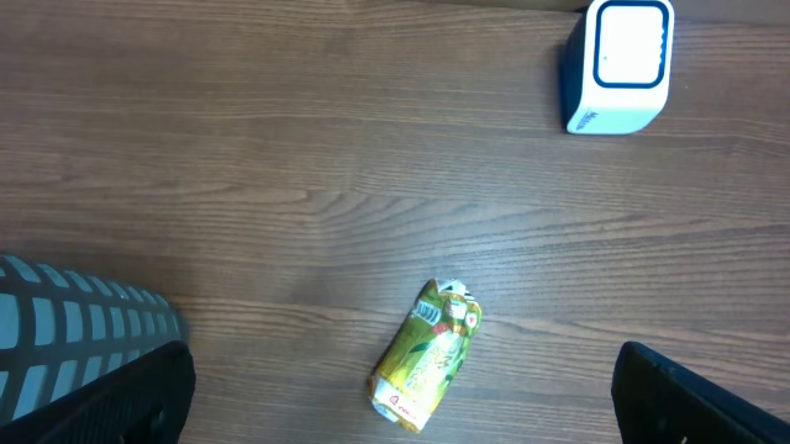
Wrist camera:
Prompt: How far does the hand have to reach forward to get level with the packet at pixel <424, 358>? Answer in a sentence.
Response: Along the tool axis, the packet at pixel <424, 358> sits beyond the tool tip by 7.9in.

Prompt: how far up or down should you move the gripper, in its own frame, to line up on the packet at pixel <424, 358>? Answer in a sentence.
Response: For the arm to point straight at the packet at pixel <424, 358>, its up/down shift in the gripper's frame is 7.8in down.

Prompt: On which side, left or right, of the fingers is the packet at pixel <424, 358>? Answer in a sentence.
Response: The side of the gripper that the packet at pixel <424, 358> is on is the right.

